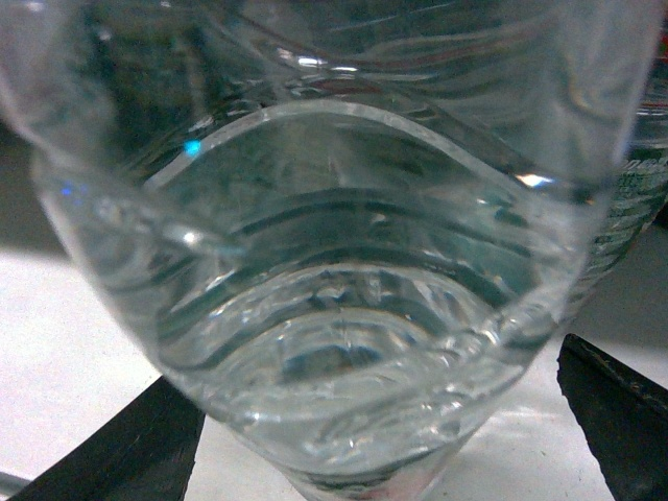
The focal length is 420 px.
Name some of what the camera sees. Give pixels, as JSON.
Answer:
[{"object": "water", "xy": [334, 262]}]

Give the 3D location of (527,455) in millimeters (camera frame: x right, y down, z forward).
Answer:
(73, 77, 164)

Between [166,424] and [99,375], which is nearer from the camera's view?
[166,424]

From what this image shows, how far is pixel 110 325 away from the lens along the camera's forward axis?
0.218 m

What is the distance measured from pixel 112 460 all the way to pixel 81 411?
0.509 feet

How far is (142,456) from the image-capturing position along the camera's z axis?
0.072m

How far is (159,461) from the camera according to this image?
0.077 metres

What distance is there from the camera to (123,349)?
0.686 feet

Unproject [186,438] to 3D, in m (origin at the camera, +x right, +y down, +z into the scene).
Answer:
(-0.032, 0.037, 0.086)

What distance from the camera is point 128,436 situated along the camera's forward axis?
0.234 ft

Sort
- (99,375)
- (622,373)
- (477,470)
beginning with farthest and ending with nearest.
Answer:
(99,375), (477,470), (622,373)

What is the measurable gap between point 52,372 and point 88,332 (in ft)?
0.078

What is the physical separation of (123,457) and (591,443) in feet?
0.307

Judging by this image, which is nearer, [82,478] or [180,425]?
[82,478]

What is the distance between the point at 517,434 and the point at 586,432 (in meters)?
0.084

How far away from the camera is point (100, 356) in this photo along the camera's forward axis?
208 millimetres

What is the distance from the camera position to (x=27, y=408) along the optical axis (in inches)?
7.66

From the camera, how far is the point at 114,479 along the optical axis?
0.217ft
